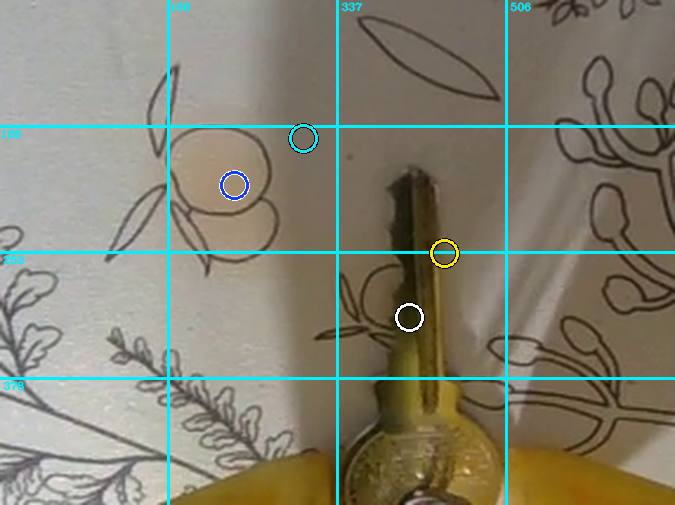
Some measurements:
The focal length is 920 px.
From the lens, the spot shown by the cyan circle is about 8 centimeters away.
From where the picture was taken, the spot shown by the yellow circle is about 9 centimeters away.
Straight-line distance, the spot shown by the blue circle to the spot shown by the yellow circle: 2 centimeters.
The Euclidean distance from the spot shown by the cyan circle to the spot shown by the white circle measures 2 centimeters.
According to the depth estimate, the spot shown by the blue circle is 9 centimeters from the camera.
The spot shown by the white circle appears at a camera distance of 9 centimeters.
